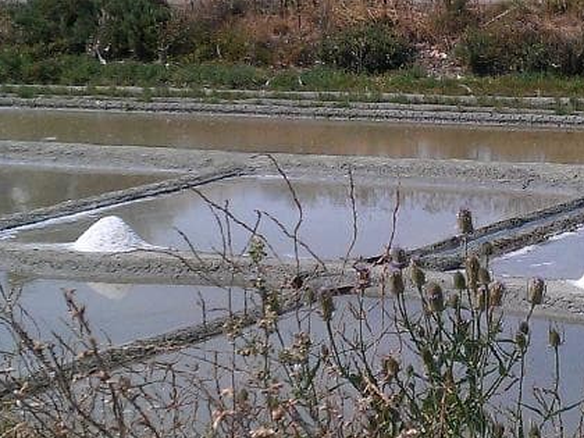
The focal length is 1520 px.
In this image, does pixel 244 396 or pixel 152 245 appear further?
pixel 152 245

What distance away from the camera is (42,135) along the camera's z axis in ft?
48.4

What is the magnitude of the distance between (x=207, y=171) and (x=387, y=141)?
2612 millimetres

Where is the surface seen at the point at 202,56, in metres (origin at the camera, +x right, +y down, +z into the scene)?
(-1.11, -2.02, 18.97)

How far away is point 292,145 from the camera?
44.9ft

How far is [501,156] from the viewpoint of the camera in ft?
41.8

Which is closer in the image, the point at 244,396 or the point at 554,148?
the point at 244,396

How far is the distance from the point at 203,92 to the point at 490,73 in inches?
129

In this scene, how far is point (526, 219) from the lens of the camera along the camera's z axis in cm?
965

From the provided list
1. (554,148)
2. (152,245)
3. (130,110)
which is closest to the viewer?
(152,245)

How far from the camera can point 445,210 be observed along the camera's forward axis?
33.8 feet

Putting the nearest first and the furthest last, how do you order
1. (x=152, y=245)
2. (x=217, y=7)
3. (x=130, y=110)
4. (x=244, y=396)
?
(x=244, y=396) < (x=152, y=245) < (x=130, y=110) < (x=217, y=7)

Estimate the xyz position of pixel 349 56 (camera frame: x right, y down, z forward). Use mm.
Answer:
(678, -1911, 17889)

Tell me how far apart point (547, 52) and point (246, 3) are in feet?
15.1

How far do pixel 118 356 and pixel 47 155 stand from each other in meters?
6.97

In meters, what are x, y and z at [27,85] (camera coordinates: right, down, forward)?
(-3.04, -1.54, 17.64)

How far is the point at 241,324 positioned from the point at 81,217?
6.77m

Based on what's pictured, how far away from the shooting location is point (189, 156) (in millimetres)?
12214

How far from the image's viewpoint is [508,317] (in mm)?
7550

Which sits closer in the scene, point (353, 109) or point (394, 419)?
point (394, 419)

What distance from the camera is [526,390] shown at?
6269mm

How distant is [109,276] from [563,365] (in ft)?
9.54

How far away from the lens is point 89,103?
1636cm
